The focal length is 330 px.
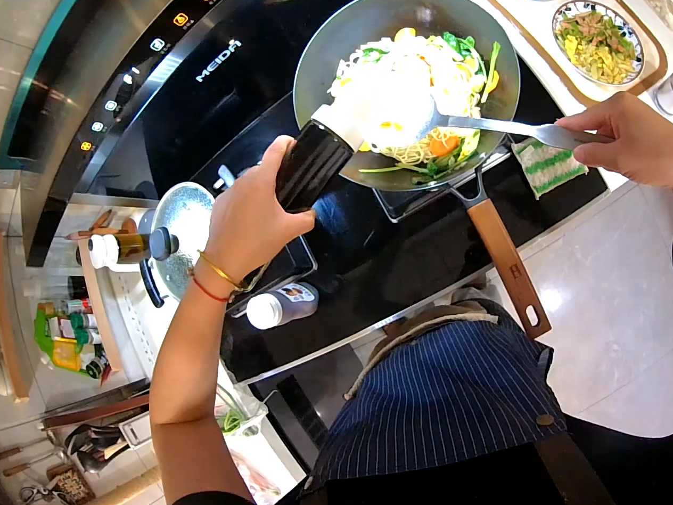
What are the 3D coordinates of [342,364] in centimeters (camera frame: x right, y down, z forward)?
(1.6, 47.6, 134.3)

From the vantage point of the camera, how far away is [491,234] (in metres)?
0.347

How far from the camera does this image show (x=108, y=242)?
653mm

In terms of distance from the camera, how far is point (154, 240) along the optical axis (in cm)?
46.9

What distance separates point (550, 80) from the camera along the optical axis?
429 millimetres

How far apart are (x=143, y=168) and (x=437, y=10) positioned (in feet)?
2.679

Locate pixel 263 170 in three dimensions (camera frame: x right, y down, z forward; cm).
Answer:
(-7.0, -7.7, 30.1)

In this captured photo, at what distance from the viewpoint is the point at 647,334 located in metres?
0.872

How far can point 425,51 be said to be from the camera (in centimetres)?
42.1

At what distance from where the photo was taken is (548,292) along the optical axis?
110.4 centimetres

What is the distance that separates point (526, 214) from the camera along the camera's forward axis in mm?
694

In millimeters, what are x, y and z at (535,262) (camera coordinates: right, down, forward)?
(767, 51, 1110)

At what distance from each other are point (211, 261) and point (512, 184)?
2.277 ft

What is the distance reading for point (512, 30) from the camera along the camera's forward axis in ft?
1.449

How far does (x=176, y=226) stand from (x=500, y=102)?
535mm

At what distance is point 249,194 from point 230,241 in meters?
0.046
